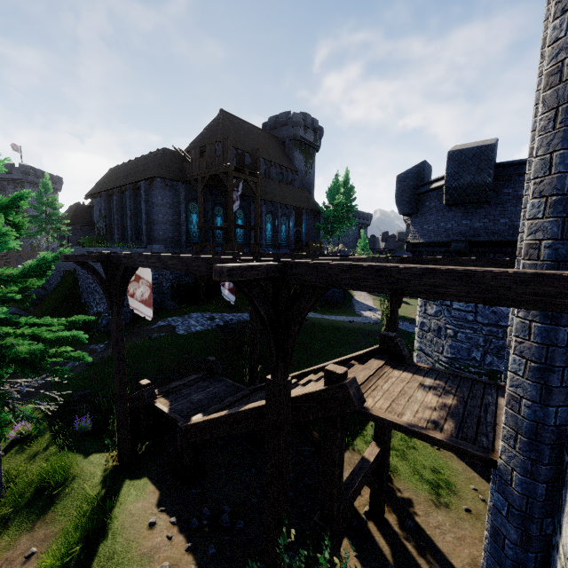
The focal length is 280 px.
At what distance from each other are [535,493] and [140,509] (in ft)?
27.5

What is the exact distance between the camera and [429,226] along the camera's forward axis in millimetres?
12039

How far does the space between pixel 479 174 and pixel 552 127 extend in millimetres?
7311

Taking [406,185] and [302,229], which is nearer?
[406,185]

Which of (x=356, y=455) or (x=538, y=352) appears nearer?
(x=538, y=352)

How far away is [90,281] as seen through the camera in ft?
74.5

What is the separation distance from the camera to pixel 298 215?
133 ft

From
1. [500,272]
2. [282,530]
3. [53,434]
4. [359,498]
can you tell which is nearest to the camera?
[500,272]

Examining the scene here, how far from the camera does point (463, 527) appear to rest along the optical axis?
8336 millimetres

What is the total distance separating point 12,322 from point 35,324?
0.56 m

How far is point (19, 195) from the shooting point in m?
7.69

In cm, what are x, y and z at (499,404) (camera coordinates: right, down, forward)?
(413, 231, 545)

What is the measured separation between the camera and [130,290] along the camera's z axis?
29.6 ft

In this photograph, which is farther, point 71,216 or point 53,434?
point 71,216

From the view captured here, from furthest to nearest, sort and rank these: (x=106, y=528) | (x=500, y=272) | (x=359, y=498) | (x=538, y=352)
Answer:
(x=359, y=498), (x=106, y=528), (x=538, y=352), (x=500, y=272)

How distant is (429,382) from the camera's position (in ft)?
20.6

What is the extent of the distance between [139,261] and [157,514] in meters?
6.43

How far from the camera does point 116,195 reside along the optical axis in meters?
29.0

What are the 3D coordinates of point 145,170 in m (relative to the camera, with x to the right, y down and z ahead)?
(-12.60, -10.27, 25.77)

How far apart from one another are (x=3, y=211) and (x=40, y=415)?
8.60m

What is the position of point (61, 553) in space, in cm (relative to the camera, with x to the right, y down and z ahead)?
(-473, 573, 604)

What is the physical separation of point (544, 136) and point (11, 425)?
17.4 meters

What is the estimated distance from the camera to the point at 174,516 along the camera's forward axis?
283 inches
